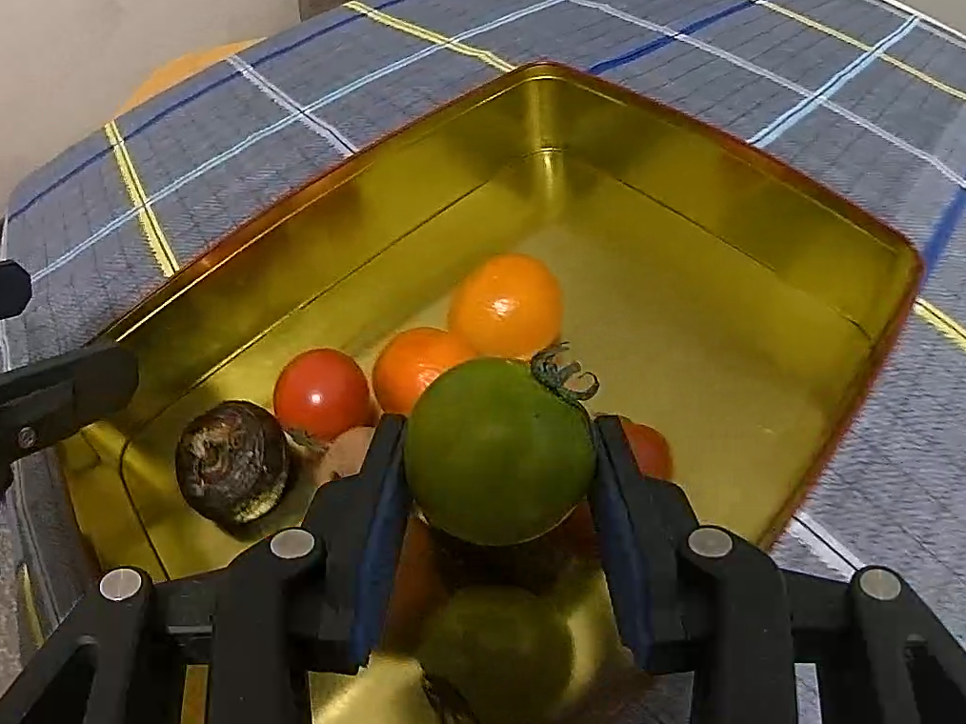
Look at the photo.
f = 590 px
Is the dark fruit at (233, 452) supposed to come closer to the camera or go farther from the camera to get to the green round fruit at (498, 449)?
Closer
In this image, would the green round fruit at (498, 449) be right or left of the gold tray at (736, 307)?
Left
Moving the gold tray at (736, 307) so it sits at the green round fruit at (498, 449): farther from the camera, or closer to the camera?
Closer
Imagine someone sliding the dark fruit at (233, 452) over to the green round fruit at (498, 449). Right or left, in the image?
Right
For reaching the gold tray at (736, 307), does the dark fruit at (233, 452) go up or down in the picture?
Up
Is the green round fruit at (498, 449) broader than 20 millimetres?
Yes
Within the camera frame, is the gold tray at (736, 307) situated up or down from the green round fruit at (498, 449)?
Up
